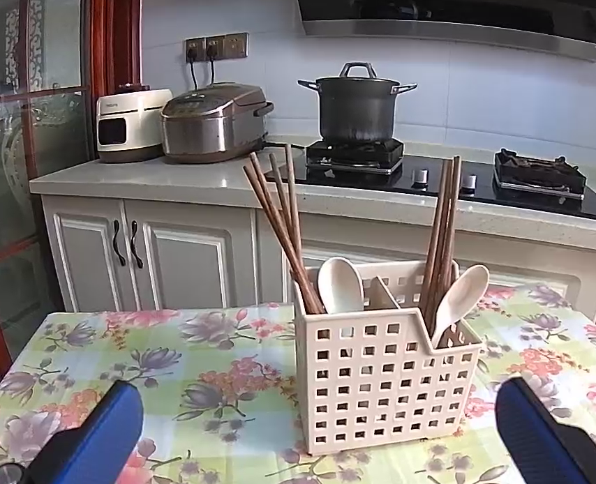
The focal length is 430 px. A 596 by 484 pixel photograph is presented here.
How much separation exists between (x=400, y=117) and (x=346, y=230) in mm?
614

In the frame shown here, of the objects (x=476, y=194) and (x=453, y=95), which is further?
(x=453, y=95)

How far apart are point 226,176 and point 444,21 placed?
29.01 inches

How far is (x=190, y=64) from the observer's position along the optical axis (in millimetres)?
1481

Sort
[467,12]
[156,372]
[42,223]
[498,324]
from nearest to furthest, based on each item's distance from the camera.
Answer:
1. [156,372]
2. [498,324]
3. [467,12]
4. [42,223]

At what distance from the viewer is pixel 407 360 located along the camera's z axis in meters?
0.313

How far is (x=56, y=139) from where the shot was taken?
1.416m

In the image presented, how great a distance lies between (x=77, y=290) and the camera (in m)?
1.246

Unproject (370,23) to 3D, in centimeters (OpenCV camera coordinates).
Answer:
(20.3, -63.7, 112.4)

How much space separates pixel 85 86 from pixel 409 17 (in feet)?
3.993

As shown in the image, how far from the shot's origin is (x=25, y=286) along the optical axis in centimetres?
134.4

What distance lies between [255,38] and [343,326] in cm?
132.5

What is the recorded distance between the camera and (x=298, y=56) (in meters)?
1.337

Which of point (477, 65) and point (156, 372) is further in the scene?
point (477, 65)

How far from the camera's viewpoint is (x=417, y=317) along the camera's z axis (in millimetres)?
297

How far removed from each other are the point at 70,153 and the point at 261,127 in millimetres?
799

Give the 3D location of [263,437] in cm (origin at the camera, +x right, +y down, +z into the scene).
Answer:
(-3.3, 18.0, 36.8)

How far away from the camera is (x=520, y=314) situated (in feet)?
1.863

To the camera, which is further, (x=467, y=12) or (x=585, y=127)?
(x=585, y=127)

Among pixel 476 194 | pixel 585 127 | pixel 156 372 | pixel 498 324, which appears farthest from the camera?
pixel 585 127

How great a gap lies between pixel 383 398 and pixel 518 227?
1.703 ft

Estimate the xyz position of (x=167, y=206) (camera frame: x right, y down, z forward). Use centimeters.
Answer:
(-31.1, -8.6, 99.6)

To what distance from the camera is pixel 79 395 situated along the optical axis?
1.349ft
